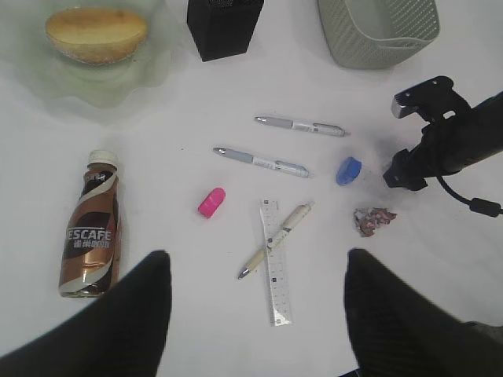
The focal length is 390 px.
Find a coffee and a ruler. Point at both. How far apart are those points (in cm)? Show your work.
Coffee: at (90, 229), depth ≈ 40.9 cm
Ruler: at (276, 266), depth ≈ 49.6 cm
Offset across the image ≈ 20.9 cm
Depth offset = 49.6 - 40.9 = 8.7 cm
Straight-line distance = √(offset across the image² + depth offset²) = √(20.9² + 8.7²) = 22.6 cm
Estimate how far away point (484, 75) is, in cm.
69.2
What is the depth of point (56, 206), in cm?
46.0
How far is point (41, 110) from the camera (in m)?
0.489
